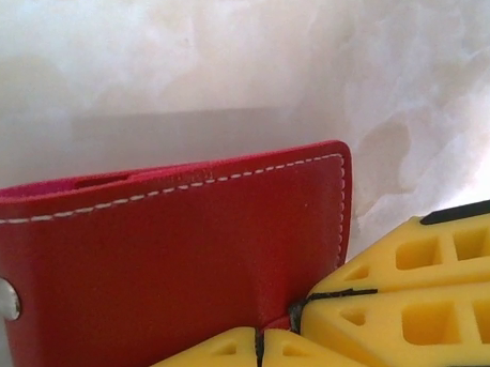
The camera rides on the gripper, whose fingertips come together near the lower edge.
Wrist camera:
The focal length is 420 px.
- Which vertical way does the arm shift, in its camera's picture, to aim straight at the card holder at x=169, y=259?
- Up.
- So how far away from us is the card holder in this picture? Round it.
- Looks like 3 inches.
